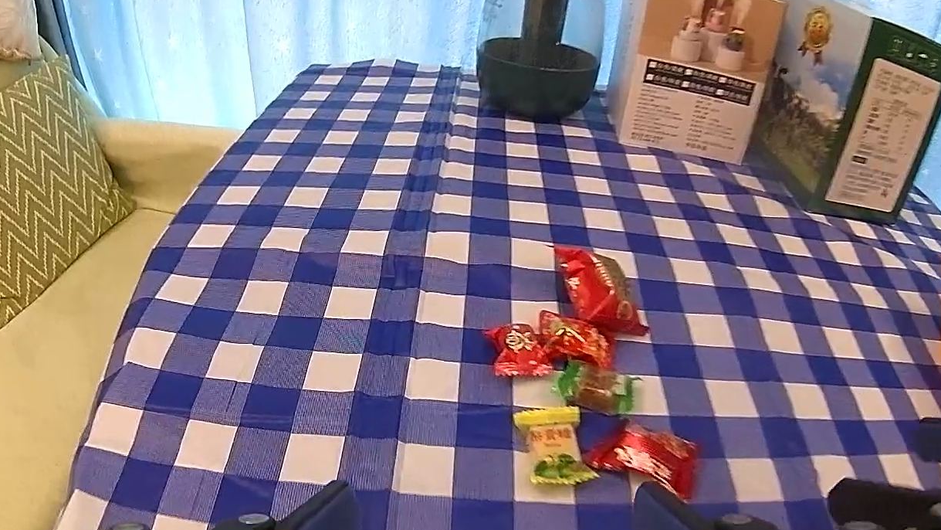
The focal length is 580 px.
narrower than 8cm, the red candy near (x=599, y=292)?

Yes.

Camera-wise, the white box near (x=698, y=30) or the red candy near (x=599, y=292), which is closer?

The red candy.

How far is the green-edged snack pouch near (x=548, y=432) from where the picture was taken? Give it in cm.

27.3cm.

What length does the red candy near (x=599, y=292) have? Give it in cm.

5.4cm.

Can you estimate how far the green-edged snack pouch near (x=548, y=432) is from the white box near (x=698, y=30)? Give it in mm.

402mm.

